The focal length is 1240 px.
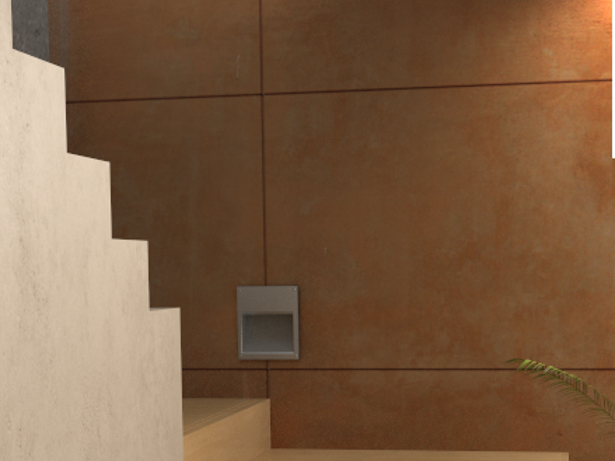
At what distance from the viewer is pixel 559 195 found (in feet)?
13.8

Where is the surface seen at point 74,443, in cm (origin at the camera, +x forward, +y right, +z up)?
(270, -51, -47)

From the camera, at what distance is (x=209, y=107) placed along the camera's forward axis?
177 inches

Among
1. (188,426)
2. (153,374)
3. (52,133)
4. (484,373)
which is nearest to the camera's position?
(52,133)

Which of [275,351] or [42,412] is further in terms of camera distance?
[275,351]

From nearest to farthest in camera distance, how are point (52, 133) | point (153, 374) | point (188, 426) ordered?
point (52, 133) < point (153, 374) < point (188, 426)

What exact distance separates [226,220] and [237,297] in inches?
11.0

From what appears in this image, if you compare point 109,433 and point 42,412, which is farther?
point 109,433

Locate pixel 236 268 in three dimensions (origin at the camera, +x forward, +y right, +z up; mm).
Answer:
(4452, -255, -137)

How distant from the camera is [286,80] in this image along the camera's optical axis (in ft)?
14.5

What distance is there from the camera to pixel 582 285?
13.7 ft

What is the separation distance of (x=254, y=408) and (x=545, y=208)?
120 cm

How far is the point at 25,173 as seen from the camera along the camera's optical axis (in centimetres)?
252

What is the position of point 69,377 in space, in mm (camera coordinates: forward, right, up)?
(2689, -515, -319)

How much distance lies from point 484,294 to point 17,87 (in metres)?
2.18

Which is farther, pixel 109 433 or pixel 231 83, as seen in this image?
pixel 231 83

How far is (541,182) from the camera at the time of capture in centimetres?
423

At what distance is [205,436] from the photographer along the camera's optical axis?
3638 millimetres

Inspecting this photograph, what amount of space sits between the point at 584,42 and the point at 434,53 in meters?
0.50

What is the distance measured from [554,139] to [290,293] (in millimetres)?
1051

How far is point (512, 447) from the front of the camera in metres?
4.22

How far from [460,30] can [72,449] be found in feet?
7.34

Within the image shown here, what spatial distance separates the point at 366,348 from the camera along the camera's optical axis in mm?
4342
